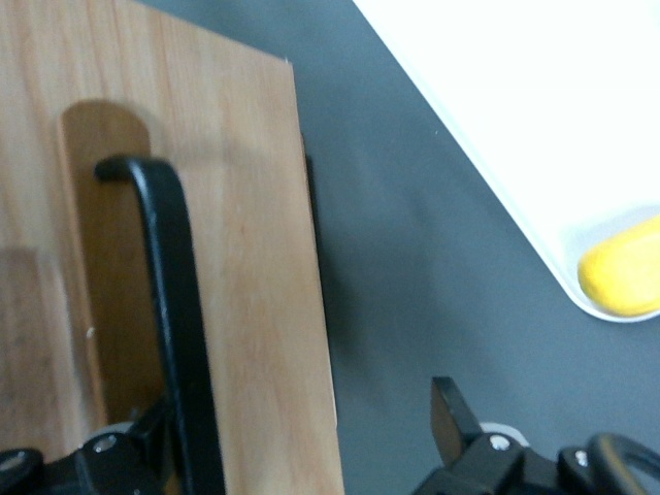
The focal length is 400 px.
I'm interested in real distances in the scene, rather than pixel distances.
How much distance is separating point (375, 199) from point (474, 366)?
0.18m

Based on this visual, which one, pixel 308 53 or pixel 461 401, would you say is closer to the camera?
pixel 461 401

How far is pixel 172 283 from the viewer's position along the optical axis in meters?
0.12

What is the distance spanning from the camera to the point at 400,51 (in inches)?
13.88

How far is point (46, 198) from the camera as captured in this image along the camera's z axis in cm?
13.0

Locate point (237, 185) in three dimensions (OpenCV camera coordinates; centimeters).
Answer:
(-4.6, -3.0, 19.0)

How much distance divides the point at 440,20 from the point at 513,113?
10.3cm

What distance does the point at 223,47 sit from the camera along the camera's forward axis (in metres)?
0.20

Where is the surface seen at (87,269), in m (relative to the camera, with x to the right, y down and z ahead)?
(-0.083, 0.007, 0.133)

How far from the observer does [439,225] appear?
0.35 m

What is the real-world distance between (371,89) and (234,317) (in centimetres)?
28.3

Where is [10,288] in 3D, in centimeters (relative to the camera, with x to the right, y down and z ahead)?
(-10.0, 1.2, 12.2)

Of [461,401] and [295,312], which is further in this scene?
[295,312]

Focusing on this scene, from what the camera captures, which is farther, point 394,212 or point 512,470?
point 394,212

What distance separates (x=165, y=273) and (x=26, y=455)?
0.176 ft

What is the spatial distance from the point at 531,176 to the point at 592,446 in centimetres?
25.0

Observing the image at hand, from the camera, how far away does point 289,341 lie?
0.20 meters

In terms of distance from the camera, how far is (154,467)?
108 mm

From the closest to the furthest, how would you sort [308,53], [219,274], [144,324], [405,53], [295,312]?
[144,324] < [219,274] < [295,312] < [405,53] < [308,53]

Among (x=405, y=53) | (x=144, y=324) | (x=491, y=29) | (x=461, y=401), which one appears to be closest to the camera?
(x=461, y=401)

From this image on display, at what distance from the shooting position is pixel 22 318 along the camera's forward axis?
4.84 inches

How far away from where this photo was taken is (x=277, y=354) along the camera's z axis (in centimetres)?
19.3

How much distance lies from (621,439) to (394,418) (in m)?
0.33
